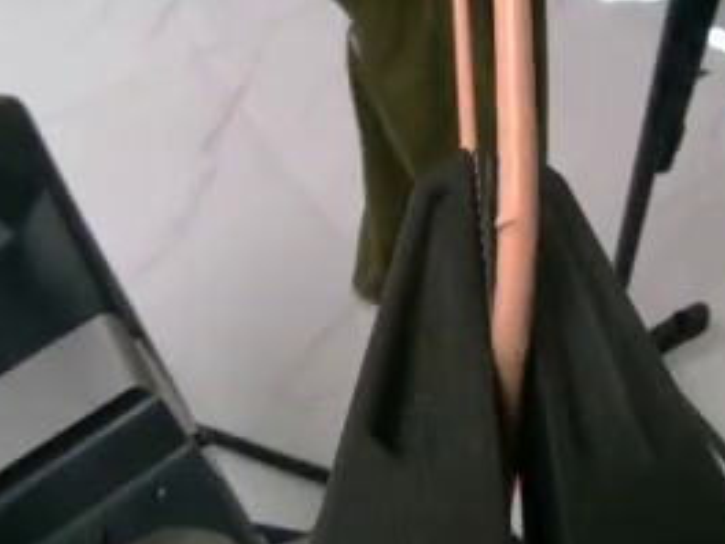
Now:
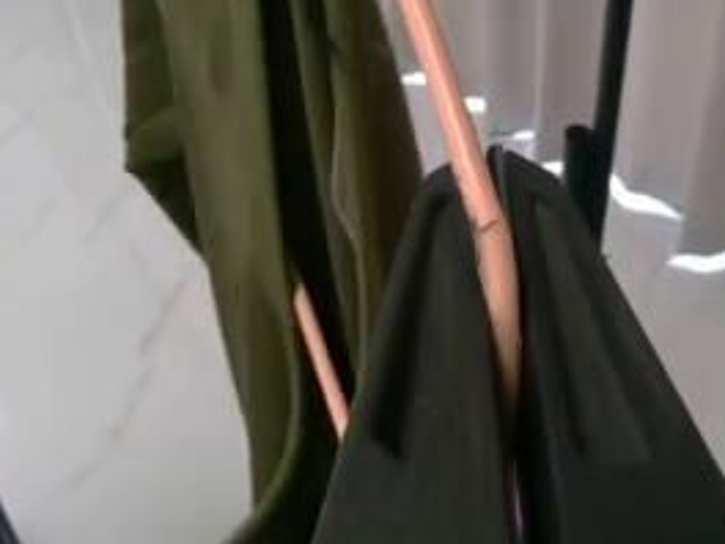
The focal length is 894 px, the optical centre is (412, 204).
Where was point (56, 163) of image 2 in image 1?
out of view
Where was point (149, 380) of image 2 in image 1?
[211, 179]
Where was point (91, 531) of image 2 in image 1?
[155, 317]
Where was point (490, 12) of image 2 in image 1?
out of view
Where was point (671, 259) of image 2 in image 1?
out of view
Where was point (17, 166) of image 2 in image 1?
out of view
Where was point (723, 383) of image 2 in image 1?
out of view
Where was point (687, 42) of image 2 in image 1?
out of view
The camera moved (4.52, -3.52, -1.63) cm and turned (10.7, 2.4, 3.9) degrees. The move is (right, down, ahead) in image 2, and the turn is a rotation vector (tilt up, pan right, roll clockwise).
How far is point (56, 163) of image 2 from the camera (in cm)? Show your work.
In image 1: out of view, so can't triangulate
Estimated depth ≈ 200.8 cm
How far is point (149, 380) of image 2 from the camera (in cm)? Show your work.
In image 1: (211, 179)
Lens distortion: small
Without the rotation = (211, 179) rotated by (-10.7, -2.4, -3.9) degrees = (173, 363)
Disparity in x = 173 - 149 = 24 px
Pixels from centre = 173 - 412 = -239 px
Depth = (focal length × move right - pixels from centre × move ahead) / disparity = (894 × 4.52 - (-239) × (-1.63)) / 24 = (4040.88 - 389.57) / 24 = 3651.31 / 24 = 152.1 cm
